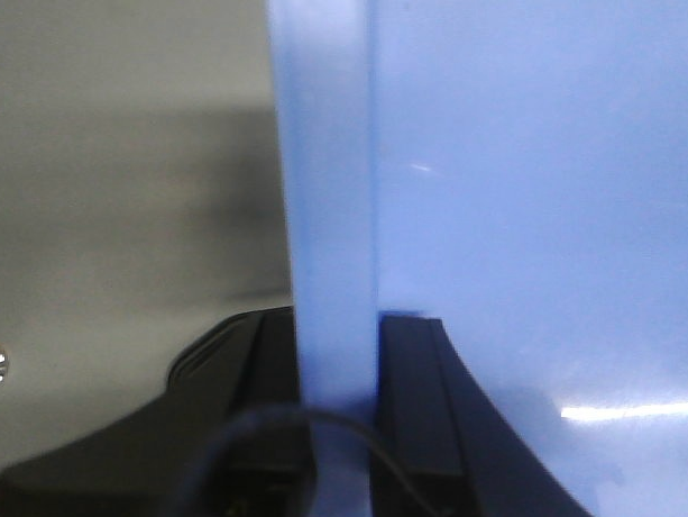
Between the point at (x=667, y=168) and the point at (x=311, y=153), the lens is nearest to the point at (x=311, y=153).
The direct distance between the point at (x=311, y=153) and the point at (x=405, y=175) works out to five centimetres.
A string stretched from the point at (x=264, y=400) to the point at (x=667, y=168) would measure ten centimetres.
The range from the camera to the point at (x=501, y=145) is twelve centimetres.
